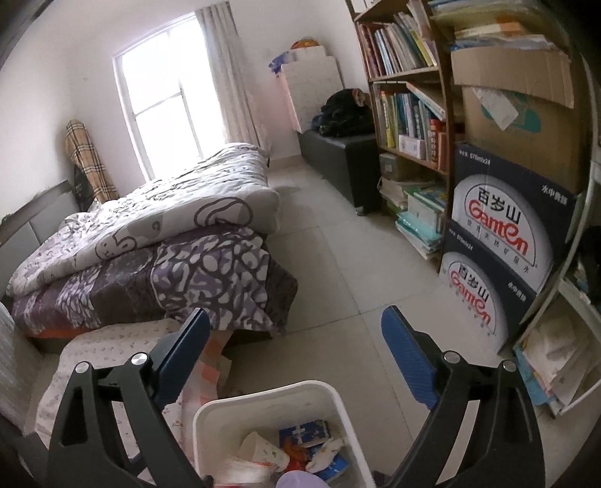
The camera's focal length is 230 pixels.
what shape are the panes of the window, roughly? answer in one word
rectangular

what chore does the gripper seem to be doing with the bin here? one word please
cleaning

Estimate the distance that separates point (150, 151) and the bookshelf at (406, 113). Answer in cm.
255.8 cm

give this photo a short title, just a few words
trash bin in a cluttered bedroom

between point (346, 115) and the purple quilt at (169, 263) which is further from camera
point (346, 115)

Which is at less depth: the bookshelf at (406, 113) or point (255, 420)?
point (255, 420)

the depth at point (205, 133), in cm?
210.0 cm

